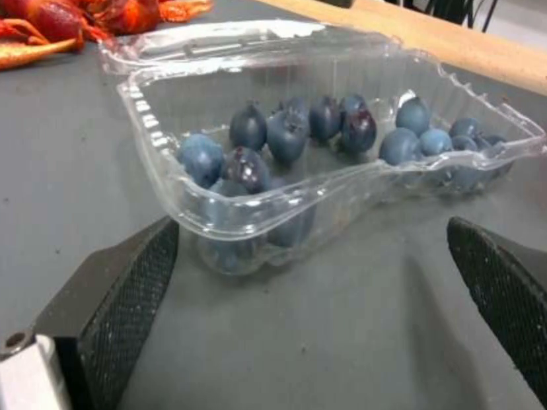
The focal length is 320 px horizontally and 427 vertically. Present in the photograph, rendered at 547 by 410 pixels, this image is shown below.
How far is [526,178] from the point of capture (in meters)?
0.196

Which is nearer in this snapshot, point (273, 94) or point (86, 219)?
point (86, 219)

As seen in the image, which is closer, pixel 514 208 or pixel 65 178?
pixel 65 178

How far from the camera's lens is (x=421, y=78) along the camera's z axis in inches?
8.65

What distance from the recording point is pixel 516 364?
0.083 metres

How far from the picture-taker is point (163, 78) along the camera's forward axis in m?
0.149

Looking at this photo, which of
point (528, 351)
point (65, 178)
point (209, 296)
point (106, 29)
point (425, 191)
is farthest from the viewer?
point (106, 29)

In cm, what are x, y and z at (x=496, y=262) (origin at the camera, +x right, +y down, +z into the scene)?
(6.5, 1.3, 9.0)

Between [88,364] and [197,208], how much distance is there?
0.041 meters

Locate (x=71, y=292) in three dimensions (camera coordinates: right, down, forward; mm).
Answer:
(-47, 16, 76)

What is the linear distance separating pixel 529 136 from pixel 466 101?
40mm

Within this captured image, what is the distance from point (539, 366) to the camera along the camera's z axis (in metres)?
0.075

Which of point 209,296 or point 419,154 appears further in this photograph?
point 419,154

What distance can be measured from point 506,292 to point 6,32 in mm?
259

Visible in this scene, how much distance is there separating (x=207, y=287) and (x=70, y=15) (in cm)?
18.0

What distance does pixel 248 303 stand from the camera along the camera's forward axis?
0.107 meters

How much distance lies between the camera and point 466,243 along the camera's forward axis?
0.106 m

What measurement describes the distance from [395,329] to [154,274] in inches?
3.14

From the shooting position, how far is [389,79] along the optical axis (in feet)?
0.722

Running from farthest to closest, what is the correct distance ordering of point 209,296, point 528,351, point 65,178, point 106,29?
point 106,29
point 65,178
point 209,296
point 528,351

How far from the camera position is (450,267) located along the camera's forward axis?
0.131 m

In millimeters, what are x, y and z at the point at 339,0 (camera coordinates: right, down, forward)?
(97, -223, 464)

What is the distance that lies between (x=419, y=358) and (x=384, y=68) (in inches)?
6.21
